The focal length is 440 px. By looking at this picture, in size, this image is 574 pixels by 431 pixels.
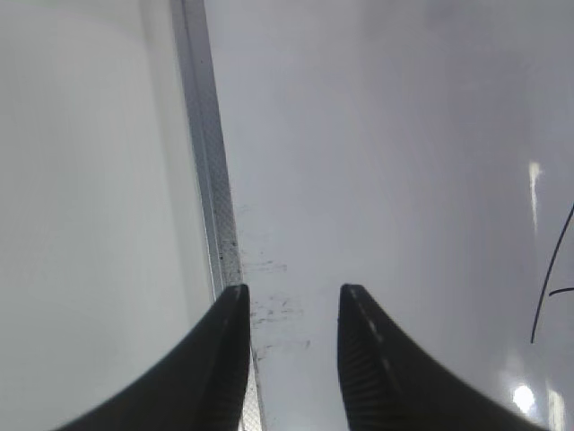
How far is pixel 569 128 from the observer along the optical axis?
28.9 centimetres

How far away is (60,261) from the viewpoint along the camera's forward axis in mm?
234

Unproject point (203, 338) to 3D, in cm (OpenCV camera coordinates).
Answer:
(-1.7, 2.7, 8.8)

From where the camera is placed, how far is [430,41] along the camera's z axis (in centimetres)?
26.6

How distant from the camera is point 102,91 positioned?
0.23m

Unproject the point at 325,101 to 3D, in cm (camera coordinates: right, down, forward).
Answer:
(2.2, -5.7, 25.6)

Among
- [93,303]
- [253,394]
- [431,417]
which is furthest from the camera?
[253,394]

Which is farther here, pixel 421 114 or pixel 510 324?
pixel 510 324

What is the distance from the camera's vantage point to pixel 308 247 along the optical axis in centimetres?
26.0

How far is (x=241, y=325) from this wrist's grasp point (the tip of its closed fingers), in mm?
27

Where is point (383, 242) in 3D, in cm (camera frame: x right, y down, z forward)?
(5.9, 2.6, 26.9)

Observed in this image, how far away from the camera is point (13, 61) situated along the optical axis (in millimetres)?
224

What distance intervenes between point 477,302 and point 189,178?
0.643ft

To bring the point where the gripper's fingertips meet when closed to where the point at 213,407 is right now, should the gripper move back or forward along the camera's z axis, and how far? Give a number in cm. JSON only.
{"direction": "back", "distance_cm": 5.2}

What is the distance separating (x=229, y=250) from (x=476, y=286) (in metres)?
0.16

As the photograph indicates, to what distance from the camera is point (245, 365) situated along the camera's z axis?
0.11 meters

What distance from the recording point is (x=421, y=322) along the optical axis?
278mm

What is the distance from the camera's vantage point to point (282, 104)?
0.823ft

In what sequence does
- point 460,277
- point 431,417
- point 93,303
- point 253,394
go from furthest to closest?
point 460,277, point 253,394, point 93,303, point 431,417

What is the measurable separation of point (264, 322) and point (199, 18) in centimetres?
17.3

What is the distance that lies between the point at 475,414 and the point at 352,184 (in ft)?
0.66

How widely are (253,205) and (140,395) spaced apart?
0.607ft

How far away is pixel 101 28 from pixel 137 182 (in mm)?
81

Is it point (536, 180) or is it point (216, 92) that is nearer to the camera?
point (216, 92)

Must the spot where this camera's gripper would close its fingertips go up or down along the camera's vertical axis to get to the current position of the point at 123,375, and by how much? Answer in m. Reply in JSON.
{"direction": "down", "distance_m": 0.061}

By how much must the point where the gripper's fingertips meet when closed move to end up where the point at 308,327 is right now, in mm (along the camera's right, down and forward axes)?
(10, 40, 143)

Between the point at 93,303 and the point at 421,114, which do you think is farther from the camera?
the point at 421,114
